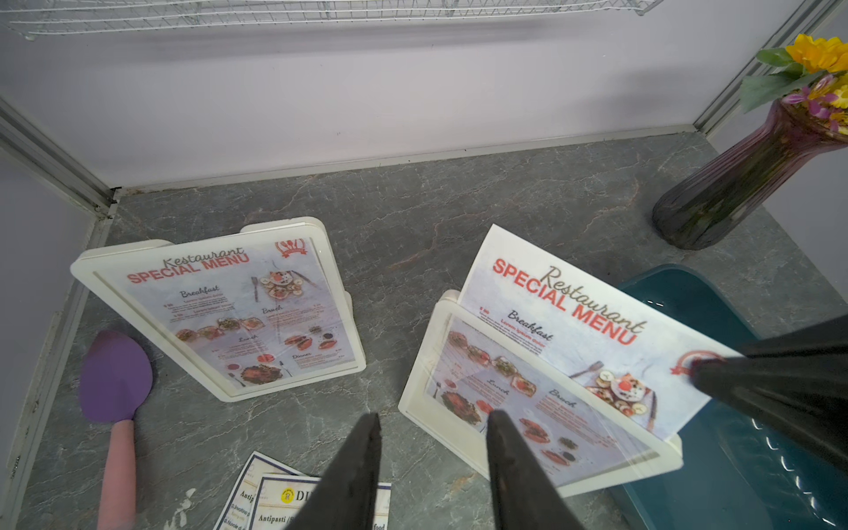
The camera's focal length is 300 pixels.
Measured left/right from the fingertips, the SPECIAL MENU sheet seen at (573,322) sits 8.1 cm to the right.
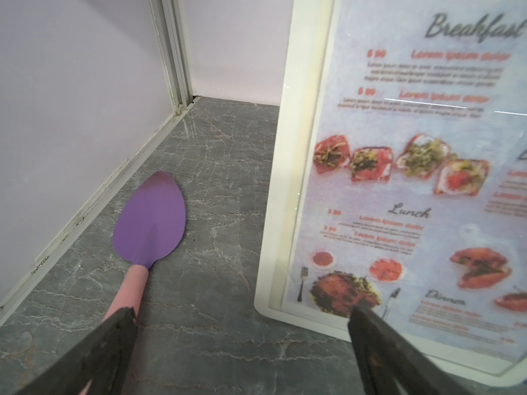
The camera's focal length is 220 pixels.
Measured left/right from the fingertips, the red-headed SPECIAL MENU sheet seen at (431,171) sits 8.5 cm to the right.
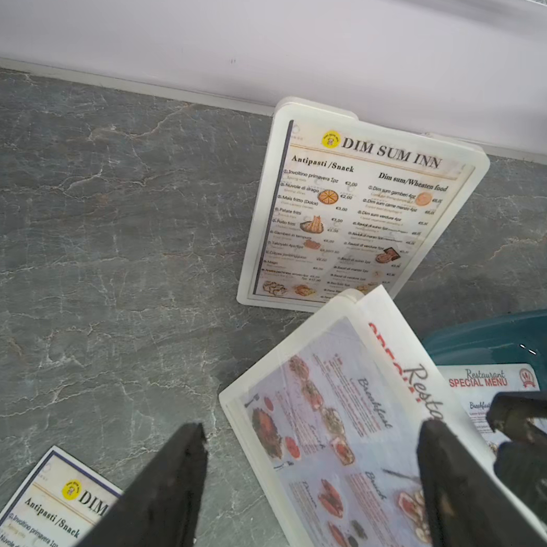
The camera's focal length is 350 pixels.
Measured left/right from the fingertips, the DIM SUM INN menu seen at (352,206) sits 4.0 cm to the right.
